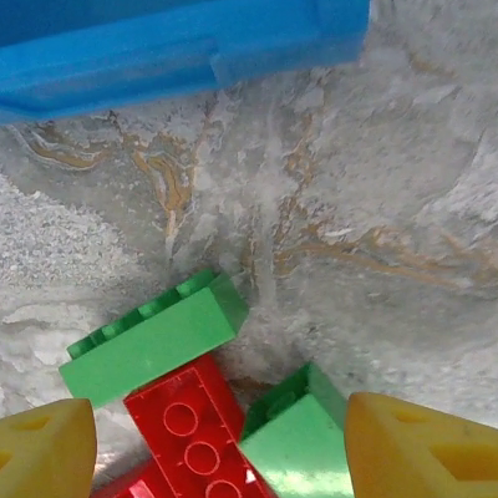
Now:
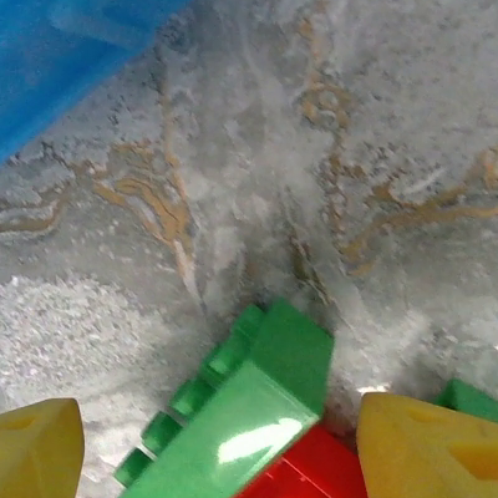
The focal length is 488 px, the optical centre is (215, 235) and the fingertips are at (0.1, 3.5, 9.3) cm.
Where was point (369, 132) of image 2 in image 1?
[319, 192]
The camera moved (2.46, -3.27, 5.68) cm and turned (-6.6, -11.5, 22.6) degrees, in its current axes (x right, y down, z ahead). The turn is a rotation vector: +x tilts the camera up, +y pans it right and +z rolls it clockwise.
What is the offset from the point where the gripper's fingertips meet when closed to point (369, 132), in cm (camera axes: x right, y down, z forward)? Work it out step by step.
In image 1: (319, 192)
Lens distortion: small
Corrected for the turn = (319, 192) rotated by (6.6, 11.5, -22.6) degrees = (390, 71)
Parallax in y = 71 - 132 = -61 px
Pixels from centre = 71 - 235 = -164 px
Depth = (focal length * move down - pixels from centre * move ahead) / parallax = (488 * (-3.27) - (-164) * 5.68) / (-61) = (-1595.76 - (-931.52)) / (-61) = -664.24 / (-61) = 10.9 cm
Right of the camera = (x - centre x) * depth / focal length = (369 - 215) * 10.9 / 488 = 3.4 cm
Down from the camera = (y - centre y) * depth / focal length = (132 - 235) * 10.9 / 488 = -2.3 cm
Offset = (right, down, depth) - fingertips = (3.4, -2.3, 10.9) - (0.1, 3.5, 9.3) = (3.3, -5.8, 1.6) cm
Is that point where the fingertips would close? no
